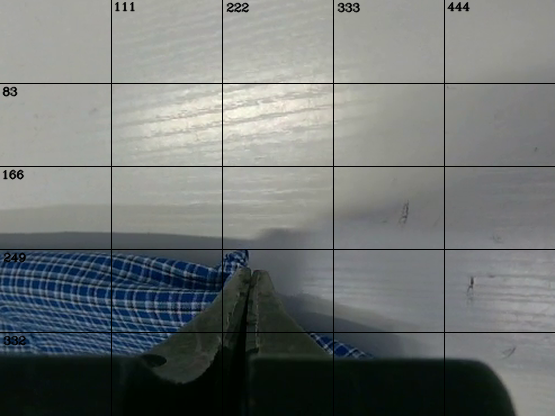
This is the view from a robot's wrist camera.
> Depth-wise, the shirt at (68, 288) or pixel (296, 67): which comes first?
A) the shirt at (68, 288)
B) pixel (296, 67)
B)
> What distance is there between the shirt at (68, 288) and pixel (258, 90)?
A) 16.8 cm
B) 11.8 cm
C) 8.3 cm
B)
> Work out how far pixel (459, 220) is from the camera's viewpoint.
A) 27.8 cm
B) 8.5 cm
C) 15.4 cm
C)
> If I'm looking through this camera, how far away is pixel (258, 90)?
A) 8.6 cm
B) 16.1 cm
B)
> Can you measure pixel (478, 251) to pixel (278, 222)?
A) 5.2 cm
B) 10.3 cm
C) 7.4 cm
C)
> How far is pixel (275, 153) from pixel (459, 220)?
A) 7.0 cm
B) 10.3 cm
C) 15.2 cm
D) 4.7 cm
A)
